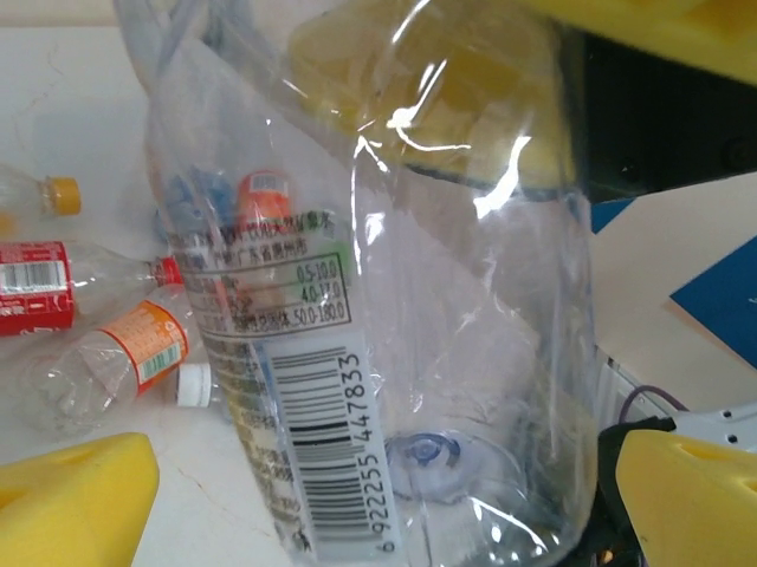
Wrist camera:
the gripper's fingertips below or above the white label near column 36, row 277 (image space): below
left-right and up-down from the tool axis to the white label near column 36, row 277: 22.0 centimetres to the left, then 5.1 centimetres down
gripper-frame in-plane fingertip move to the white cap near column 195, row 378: 13.1 centimetres to the left, then 12.8 centimetres down
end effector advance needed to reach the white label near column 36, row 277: 19.3 centimetres
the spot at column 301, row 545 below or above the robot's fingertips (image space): below
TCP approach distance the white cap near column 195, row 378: 19.2 centimetres
